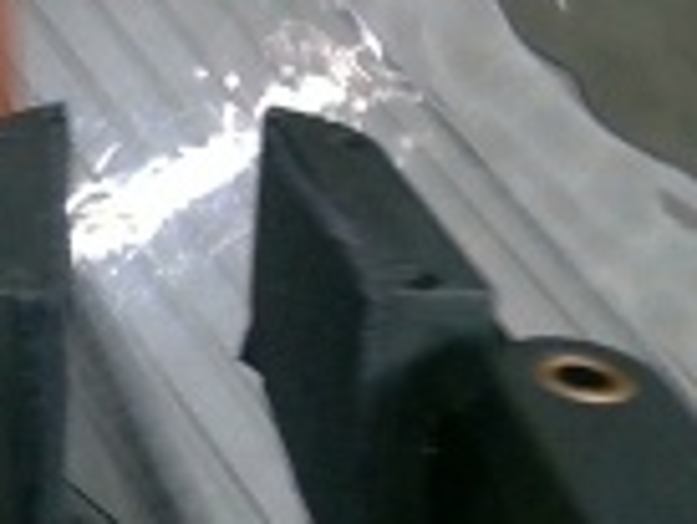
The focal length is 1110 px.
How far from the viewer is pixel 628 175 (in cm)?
17.9

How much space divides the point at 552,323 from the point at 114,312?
7.1 centimetres

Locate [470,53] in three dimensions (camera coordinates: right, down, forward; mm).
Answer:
(19, -34, 188)

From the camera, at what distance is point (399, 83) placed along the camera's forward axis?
20.2 cm

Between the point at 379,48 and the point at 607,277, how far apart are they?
54 mm

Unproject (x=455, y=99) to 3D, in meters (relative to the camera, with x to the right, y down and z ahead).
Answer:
(0.017, -0.028, 0.197)

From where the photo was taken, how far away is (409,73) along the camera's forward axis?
202mm

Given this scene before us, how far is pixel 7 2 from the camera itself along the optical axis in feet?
0.608

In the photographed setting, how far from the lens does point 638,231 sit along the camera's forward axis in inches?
7.24

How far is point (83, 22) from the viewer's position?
188 mm

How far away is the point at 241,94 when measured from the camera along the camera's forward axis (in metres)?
0.192

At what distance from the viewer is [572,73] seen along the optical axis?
17.5 cm

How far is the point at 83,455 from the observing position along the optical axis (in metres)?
0.164

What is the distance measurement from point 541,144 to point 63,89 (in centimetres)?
7.8

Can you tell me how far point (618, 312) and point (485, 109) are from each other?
0.039 m

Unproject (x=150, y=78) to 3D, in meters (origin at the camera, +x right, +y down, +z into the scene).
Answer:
(-0.034, -0.032, 0.188)
